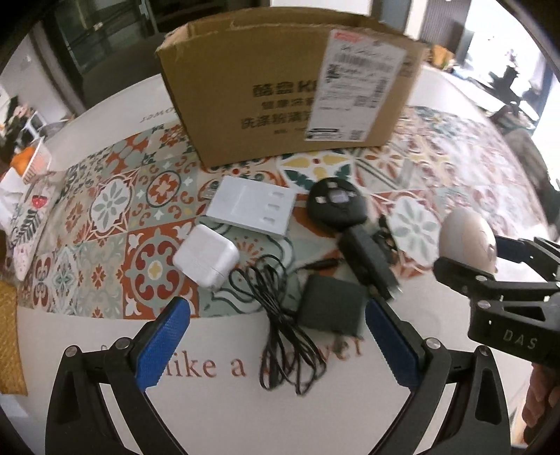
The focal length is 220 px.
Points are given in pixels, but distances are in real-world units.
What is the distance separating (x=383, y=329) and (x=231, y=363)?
5.23 inches

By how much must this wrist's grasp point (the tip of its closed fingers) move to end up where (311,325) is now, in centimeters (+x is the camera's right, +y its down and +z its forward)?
(2.4, 2.7, 1.3)

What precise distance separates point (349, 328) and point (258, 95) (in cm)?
20.0

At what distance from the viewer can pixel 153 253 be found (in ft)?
0.651

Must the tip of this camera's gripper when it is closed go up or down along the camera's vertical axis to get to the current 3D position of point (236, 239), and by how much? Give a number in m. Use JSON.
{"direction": "up", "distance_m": 0.033}

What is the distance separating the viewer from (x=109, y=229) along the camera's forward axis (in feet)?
0.696

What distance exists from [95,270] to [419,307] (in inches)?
14.39

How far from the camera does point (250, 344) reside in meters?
0.166

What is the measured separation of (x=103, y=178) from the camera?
248 mm

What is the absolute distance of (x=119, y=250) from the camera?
0.201 m

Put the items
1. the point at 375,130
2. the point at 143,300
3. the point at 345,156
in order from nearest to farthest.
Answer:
the point at 143,300 < the point at 375,130 < the point at 345,156

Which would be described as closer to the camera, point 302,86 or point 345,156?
point 302,86

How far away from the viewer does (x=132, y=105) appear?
1.088ft

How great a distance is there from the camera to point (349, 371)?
15.3cm

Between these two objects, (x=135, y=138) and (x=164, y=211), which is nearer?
(x=164, y=211)

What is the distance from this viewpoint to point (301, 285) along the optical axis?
0.184 metres

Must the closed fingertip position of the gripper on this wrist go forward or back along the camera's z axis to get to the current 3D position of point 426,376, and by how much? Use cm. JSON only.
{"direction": "back", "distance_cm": 8.5}

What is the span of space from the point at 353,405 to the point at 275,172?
0.813 feet

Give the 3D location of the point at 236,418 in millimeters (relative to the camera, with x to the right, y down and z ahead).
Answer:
(-37, 160, 139)

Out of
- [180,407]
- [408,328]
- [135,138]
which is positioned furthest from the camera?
[135,138]

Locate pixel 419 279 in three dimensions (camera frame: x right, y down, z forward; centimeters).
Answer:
(14.2, 4.2, 17.9)

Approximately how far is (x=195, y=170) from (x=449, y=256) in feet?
0.882

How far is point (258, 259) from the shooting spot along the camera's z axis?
0.621 ft

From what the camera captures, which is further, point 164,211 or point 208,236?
point 164,211

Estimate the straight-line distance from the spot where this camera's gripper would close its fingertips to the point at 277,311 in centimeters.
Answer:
2.8

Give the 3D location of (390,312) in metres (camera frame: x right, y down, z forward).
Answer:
(0.052, 0.035, 0.086)

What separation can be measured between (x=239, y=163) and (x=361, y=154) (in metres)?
0.148
